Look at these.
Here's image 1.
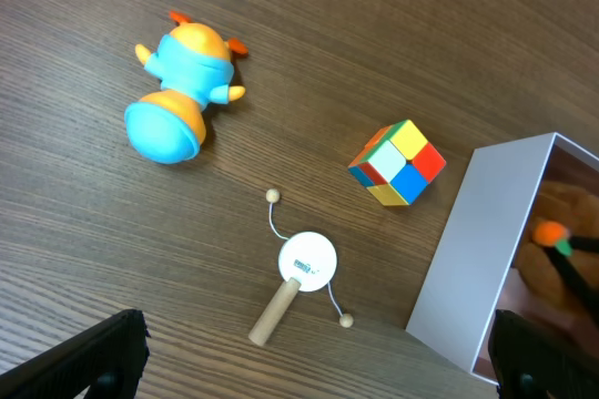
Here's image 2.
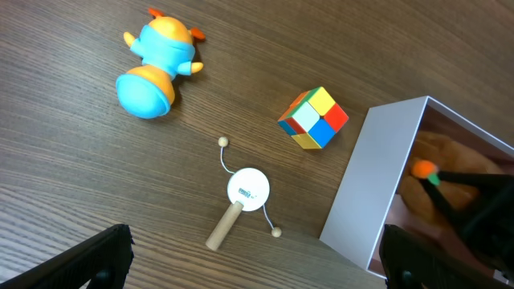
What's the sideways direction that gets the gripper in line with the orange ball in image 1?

right

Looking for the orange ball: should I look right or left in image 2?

right

